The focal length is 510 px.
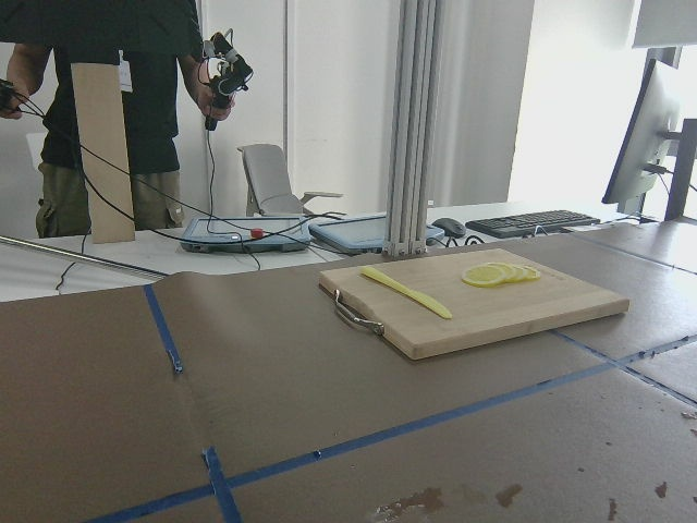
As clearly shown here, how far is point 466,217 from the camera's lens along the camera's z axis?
156.7 cm

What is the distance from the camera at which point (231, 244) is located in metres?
1.137

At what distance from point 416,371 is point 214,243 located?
0.761m

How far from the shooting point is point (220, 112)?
140.2cm

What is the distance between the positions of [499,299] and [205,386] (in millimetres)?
364

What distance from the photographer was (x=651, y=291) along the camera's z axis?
28.46 inches

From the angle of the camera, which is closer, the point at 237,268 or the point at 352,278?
the point at 352,278

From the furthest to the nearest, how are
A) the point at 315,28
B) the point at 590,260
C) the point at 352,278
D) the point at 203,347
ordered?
the point at 315,28, the point at 590,260, the point at 352,278, the point at 203,347

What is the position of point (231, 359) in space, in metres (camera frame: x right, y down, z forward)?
(-0.114, 0.092, 0.494)

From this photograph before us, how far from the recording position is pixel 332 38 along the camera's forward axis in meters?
2.610

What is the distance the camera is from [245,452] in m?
0.366

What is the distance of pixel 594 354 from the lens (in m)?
0.531

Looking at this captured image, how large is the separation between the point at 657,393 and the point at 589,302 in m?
0.178

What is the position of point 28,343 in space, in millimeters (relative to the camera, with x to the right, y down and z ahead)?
(-321, 80, 506)

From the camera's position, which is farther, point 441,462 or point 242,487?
point 441,462

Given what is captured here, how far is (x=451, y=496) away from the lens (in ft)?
1.094

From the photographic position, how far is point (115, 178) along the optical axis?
1158mm

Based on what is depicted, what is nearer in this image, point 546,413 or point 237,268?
point 546,413

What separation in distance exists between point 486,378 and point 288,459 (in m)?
0.210

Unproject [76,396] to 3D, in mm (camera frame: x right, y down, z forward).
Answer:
(-228, 111, 424)

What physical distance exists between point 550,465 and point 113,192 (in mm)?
1095

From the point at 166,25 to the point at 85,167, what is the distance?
360 millimetres

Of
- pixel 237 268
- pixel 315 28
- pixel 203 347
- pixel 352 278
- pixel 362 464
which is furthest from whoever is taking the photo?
pixel 315 28
